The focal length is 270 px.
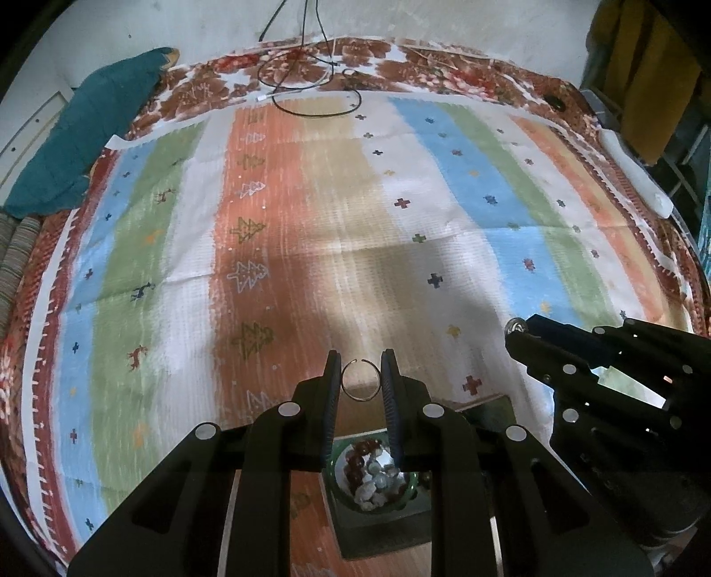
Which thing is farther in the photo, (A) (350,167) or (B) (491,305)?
(A) (350,167)

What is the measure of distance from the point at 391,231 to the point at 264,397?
0.719ft

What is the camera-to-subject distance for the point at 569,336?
0.117 metres

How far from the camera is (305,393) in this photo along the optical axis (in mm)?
91

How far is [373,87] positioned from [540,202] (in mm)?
449

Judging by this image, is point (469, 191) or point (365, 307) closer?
point (365, 307)

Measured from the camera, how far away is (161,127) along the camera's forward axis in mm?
409

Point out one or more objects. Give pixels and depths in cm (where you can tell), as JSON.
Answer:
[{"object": "thin open metal ring", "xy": [360, 380]}, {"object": "teal cushion", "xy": [89, 132]}, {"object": "jewelry box", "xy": [378, 523], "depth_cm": 16.8}, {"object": "striped cloth", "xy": [310, 213], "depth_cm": 31.0}]

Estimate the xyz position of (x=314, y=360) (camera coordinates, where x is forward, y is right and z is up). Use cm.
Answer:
(23.4, -4.0, -5.9)

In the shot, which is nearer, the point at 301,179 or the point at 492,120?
the point at 301,179

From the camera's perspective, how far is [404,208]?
32.5cm

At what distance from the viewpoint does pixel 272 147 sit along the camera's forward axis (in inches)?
14.44

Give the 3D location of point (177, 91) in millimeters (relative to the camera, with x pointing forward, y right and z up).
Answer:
(456, -491, 542)

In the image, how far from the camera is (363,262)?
28.5 centimetres

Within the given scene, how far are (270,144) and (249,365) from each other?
1.108 ft

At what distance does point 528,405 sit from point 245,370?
10.80 inches

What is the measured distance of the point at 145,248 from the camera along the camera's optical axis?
269 mm

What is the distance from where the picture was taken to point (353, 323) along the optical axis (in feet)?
0.836
